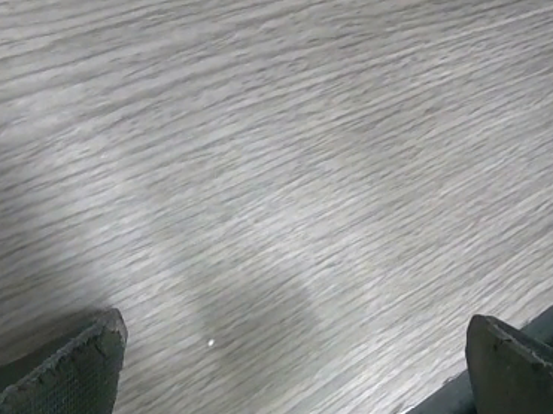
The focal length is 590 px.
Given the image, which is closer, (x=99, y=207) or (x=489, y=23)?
(x=99, y=207)

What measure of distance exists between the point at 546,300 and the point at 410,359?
75 mm

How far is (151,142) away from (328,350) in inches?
3.27

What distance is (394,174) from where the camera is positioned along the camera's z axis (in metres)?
0.196

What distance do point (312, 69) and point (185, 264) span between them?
0.233 ft

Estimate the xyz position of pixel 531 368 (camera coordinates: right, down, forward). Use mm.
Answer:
(47, 30, 104)

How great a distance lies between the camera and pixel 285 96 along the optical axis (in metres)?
0.178

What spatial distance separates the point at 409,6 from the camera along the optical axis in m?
0.201

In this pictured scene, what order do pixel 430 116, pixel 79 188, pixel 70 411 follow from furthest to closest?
pixel 430 116 > pixel 79 188 > pixel 70 411

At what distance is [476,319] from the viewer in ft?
0.457

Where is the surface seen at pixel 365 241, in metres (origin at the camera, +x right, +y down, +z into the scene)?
(0.029, 0.012, 0.190)

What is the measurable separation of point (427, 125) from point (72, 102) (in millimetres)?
116

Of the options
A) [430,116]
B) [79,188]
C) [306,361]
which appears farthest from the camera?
[430,116]

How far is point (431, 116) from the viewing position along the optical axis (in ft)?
0.671

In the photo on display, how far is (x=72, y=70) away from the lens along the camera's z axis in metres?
0.150

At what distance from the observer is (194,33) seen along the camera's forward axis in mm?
165

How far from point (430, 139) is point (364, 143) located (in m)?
0.028

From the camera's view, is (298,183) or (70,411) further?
(298,183)

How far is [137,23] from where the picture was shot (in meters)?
0.158

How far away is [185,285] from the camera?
0.162 metres

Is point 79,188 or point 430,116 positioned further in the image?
point 430,116

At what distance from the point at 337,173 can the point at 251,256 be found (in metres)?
0.039

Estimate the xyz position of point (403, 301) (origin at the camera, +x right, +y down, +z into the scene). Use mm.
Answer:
(43, 32, 197)
